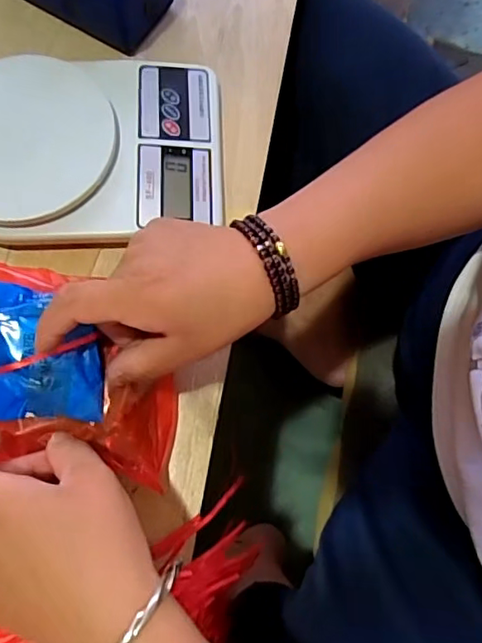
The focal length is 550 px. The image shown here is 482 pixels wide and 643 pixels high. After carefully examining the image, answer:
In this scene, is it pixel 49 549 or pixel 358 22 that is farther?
pixel 358 22

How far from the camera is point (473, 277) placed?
1.305 feet

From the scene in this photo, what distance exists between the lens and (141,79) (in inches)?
16.39

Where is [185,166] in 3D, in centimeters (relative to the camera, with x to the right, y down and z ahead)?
(-4.2, -11.7, 40.7)

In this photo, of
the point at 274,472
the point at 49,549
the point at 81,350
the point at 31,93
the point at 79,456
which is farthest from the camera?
the point at 274,472

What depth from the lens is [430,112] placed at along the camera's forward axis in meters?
0.346

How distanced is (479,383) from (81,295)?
0.223 metres

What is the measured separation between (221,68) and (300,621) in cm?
42.1

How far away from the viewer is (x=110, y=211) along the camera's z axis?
1.265 feet

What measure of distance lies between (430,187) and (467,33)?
84.8 centimetres

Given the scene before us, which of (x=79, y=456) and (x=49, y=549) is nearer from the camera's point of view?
(x=49, y=549)

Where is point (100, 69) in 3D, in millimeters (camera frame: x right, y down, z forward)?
(-109, -196, 412)

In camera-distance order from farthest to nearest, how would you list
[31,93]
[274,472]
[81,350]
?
[274,472] > [31,93] > [81,350]

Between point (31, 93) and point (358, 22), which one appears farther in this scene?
point (358, 22)

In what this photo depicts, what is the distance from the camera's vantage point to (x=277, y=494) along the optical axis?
76.0 centimetres

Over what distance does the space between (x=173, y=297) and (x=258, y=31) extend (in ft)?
1.005

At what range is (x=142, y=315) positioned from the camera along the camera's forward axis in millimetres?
279

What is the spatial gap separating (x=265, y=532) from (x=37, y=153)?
500 millimetres

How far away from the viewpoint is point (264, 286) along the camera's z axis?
1.000 ft

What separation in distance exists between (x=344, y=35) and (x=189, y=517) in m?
0.484

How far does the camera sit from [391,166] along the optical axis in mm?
335

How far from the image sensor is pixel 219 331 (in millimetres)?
302

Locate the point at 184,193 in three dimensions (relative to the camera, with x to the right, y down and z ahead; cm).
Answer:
(-4.2, -9.5, 40.2)
